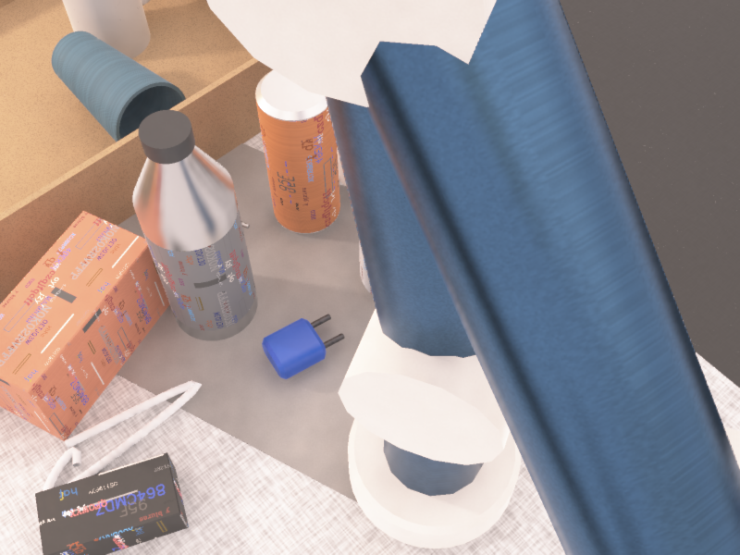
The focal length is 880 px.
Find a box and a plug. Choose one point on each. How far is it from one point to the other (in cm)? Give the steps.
Box: pixel (76, 323), depth ~ 55.9 cm
Plug: pixel (297, 347), depth ~ 61.0 cm
Difference across the image ~ 13.8 cm
Depth difference = 61.0 - 55.9 = 5.1 cm
Distance = sqrt(difference across the image**2 + depth difference**2) = sqrt(13.8**2 + 5.1**2) = 14.7 cm
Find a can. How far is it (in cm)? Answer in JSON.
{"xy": [299, 154], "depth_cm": 61.0}
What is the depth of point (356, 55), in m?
0.243
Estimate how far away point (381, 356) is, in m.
0.401
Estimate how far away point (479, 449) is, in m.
0.421
